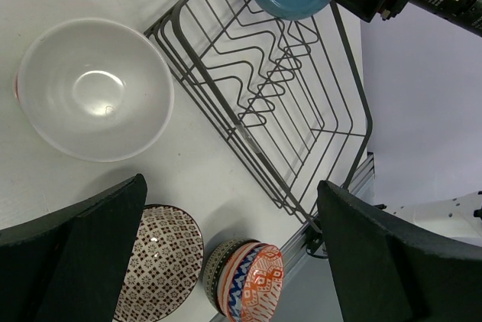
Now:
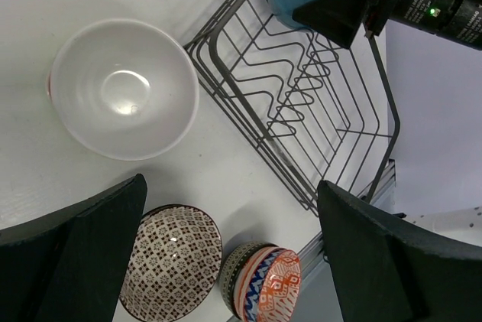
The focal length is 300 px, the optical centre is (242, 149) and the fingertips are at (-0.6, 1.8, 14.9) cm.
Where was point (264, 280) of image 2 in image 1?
[247, 275]
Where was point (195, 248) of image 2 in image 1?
[176, 248]
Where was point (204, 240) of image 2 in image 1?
[185, 239]
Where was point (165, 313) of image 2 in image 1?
[147, 314]
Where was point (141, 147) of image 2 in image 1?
[116, 148]
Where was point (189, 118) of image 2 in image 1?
[165, 117]
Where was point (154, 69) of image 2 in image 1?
[128, 69]
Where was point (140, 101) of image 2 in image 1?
[115, 101]
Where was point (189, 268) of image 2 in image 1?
[171, 267]
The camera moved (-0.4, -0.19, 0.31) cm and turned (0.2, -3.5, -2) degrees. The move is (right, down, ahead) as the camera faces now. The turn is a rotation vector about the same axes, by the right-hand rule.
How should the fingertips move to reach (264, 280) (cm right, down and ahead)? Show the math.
In image 1: (247, 275)
Lens distortion: small
Without the rotation = (247, 275) rotated by (-0.2, 3.5, 2) degrees = (261, 277)
Shift in x = 261 − 264 = -3 px, too small to triangulate
Depth by eye ≈ 36.8 cm
Right of the camera = (x − centre x) × depth / focal length = (264 − 242) × 36.8 / 300 = 2.7 cm
Down from the camera = (y − centre y) × depth / focal length = (280 − 149) × 36.8 / 300 = 16.1 cm
From the fingertips = (right, down, depth) − fingertips = (2.7, 16.1, 36.8) − (-0.6, 1.8, 14.9) = (3.3, 14.3, 21.9) cm
Between the fingers? no
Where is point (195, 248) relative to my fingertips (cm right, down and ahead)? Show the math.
In image 1: (176, 248)
Lens distortion: small
Without the rotation = (176, 248) rotated by (-0.2, 3.5, 2) degrees = (192, 246)
Shift in x = 192 − 195 = -3 px, too small to triangulate
Depth by eye ≈ 34.7 cm
Right of the camera = (x − centre x) × depth / focal length = (195 − 242) × 34.7 / 300 = -5.4 cm
Down from the camera = (y − centre y) × depth / focal length = (248 − 149) × 34.7 / 300 = 11.5 cm
From the fingertips = (right, down, depth) − fingertips = (-5.4, 11.5, 34.7) − (-0.6, 1.8, 14.9) = (-4.8, 9.7, 19.8) cm
Between the fingers? no
